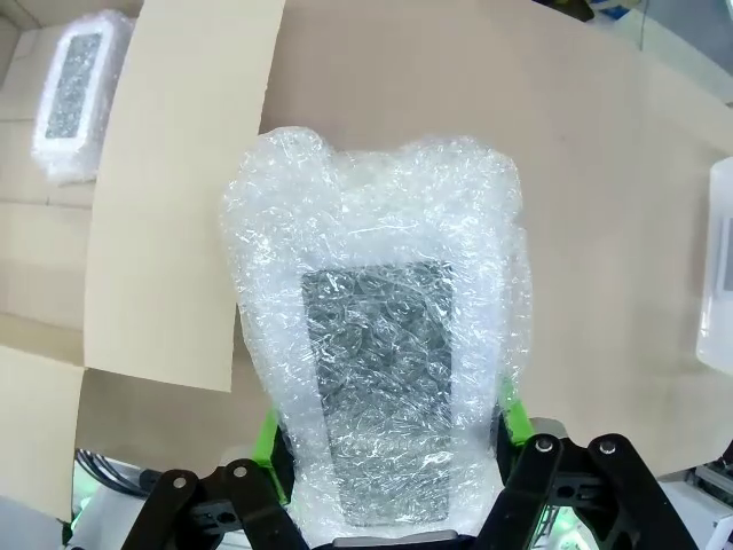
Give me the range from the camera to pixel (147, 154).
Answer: 27.0 centimeters
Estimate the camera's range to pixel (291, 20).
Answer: 40.0 centimeters
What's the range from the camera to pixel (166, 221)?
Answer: 27.5 centimeters
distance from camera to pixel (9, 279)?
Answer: 32.1 centimeters
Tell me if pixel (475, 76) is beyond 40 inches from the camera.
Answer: nope
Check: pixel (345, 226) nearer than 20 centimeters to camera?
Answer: yep
